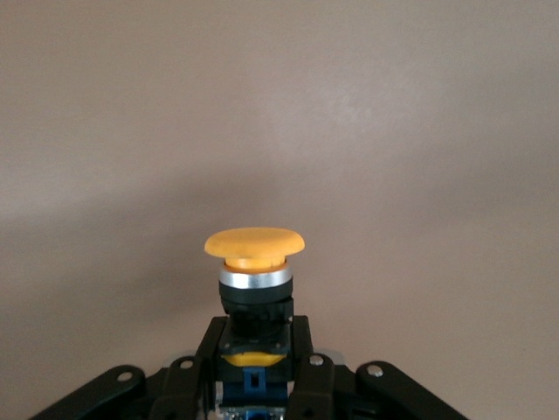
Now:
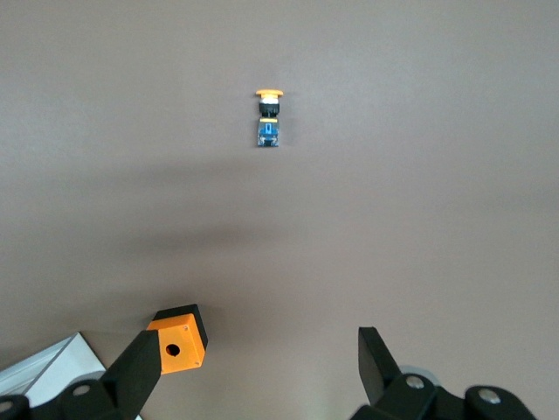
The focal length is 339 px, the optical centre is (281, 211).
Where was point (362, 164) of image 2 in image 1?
[534, 187]
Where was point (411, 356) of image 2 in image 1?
out of view
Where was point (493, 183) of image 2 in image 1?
out of view
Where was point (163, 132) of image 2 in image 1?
[244, 200]
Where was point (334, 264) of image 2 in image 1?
[514, 335]
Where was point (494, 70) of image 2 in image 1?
out of view
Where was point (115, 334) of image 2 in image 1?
out of view
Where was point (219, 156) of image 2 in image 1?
[329, 217]
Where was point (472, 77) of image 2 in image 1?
out of view
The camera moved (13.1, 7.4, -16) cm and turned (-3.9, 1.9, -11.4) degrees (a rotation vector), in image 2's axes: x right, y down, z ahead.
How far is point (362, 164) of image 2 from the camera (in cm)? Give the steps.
In image 1: (534, 187)
Lens distortion: small
Corrected for the turn = (534, 187) rotated by (3.9, -1.9, 11.4) degrees = (519, 213)
Parallax in x = 519 − 362 = 157 px
Pixels from centre = 519 − 281 = 238 px
Depth = (focal length × move right − pixels from centre × move ahead) / parallax = (339 × 13.1 − 238 × (-16)) / 157 = (4440.9 − (-3808)) / 157 = 8248.9 / 157 = 52.5 cm
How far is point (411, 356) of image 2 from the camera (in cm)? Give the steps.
In image 1: out of view, so can't triangulate
Estimated depth ≈ 59.9 cm
